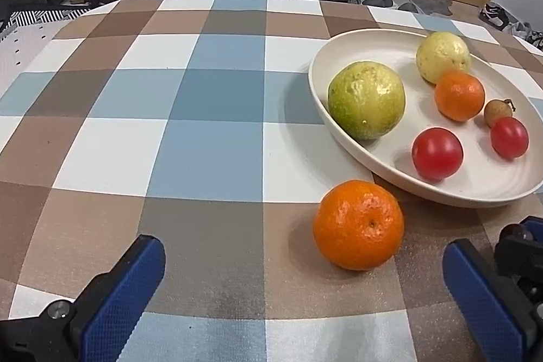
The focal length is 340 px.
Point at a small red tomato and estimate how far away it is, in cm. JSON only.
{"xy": [437, 153], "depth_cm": 20.3}
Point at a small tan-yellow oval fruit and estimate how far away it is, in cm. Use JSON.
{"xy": [443, 52], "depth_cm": 28.4}
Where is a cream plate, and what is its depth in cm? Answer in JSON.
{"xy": [486, 180], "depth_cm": 23.1}
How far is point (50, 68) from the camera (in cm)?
27.7
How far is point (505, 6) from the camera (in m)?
2.74
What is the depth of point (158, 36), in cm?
33.9
